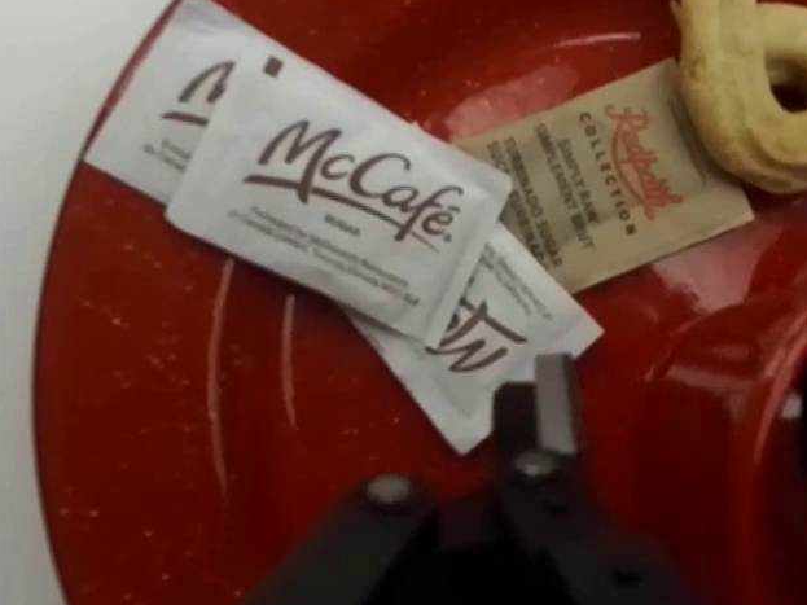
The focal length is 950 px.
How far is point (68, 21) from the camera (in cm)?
22.5
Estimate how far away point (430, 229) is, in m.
0.219
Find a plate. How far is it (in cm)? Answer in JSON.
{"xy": [132, 367], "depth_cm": 20.5}
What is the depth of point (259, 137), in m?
0.209
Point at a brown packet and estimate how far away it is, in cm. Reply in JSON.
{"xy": [613, 174], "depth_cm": 22.5}
